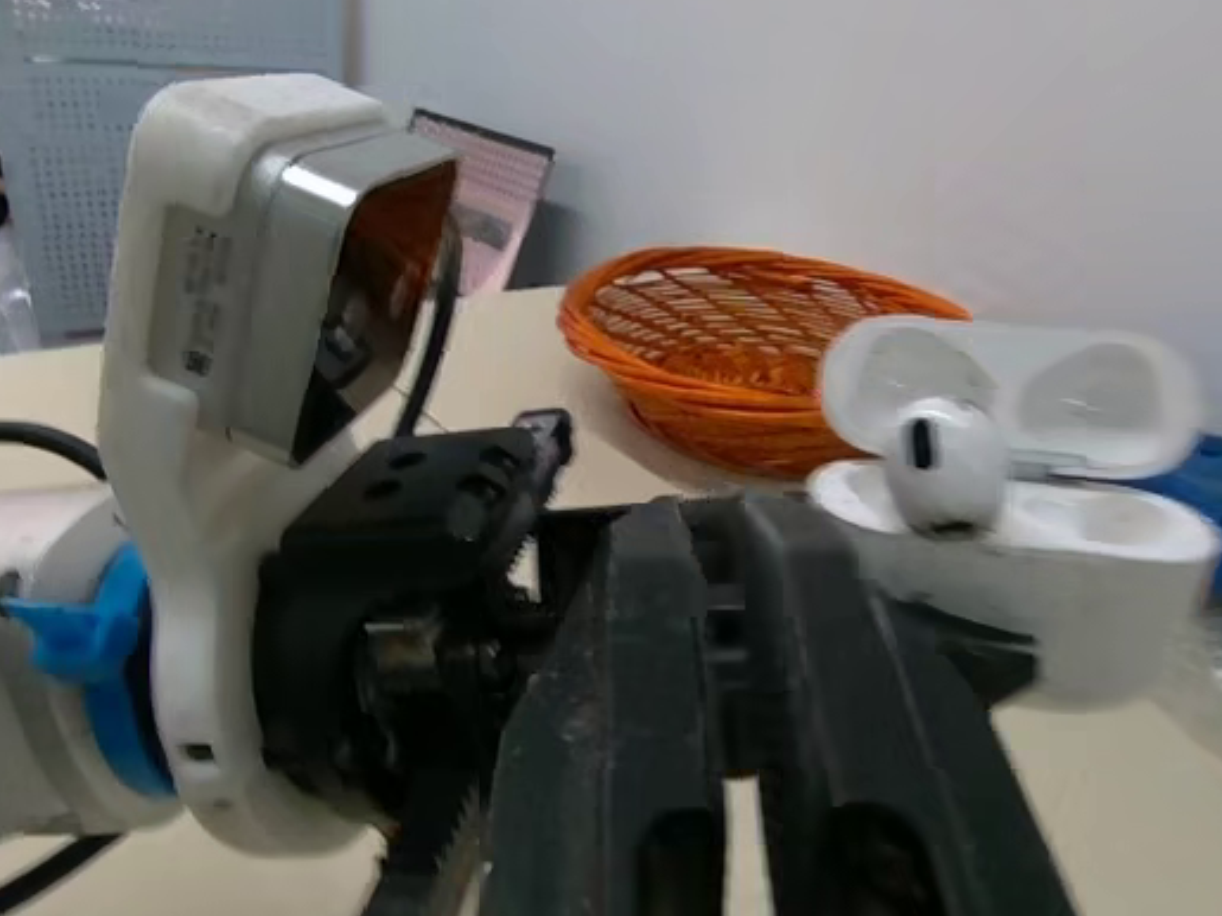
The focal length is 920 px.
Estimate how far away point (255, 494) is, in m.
0.132
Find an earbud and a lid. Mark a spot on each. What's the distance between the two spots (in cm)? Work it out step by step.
Earbud: pixel (950, 475), depth ≈ 12.1 cm
Lid: pixel (1040, 378), depth ≈ 14.1 cm
Gap in the image plane ≈ 2.5 cm
Depth gap = 14.1 - 12.1 = 2.0 cm
Total distance = sqrt(gap in the image plane^2 + depth gap^2) = sqrt(2.5^2 + 2.0^2) = 3.2 cm
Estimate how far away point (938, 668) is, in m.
0.070
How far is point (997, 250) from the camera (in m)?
0.681
